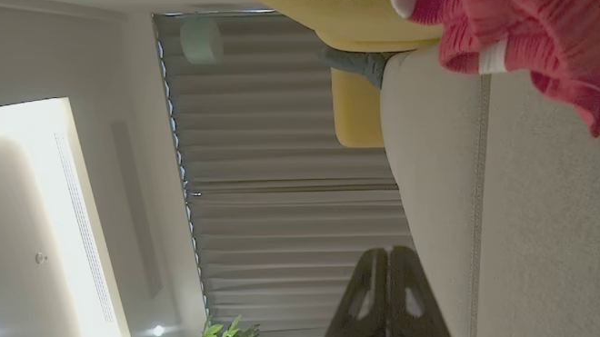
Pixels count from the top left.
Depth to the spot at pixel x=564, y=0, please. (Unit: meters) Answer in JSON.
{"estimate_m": 0.11}
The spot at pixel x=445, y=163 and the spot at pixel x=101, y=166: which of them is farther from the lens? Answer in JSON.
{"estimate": "spot at pixel x=101, y=166"}
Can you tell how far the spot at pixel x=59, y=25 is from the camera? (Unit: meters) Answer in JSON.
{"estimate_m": 3.32}
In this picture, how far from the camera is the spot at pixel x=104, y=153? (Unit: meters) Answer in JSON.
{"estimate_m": 3.68}
